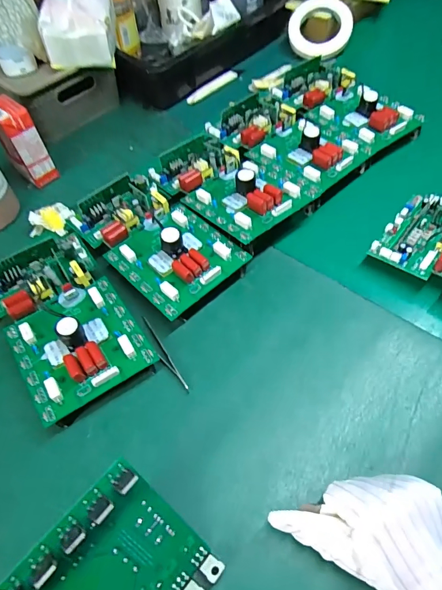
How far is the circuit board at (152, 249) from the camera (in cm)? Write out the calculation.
Edge pixels: (102, 187), (213, 290)
Real size across the view: about 18.9 cm
Size in the image = sqrt((213 - 102)^2 + (290 - 187)^2) = 151 px
Focal length: about 400 px
Depth = focal length * real size / size in the image = 400 * 18.9 / 151 = 50.1 cm
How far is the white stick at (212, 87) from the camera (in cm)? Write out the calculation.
Edge pixels: (186, 103), (236, 72)
Real size across the view: about 10.9 cm
Size in the image = sqrt((236 - 186)^2 + (103 - 72)^2) = 59 px
Depth = focal length * real size / size in the image = 400 * 10.9 / 59 = 73.9 cm
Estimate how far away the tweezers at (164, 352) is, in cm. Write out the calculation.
Edge pixels: (141, 316), (188, 392)
Real size across the view: about 9.7 cm
Size in the image = sqrt((188 - 141)^2 + (392 - 316)^2) = 89 px
Depth = focal length * real size / size in the image = 400 * 9.7 / 89 = 43.6 cm
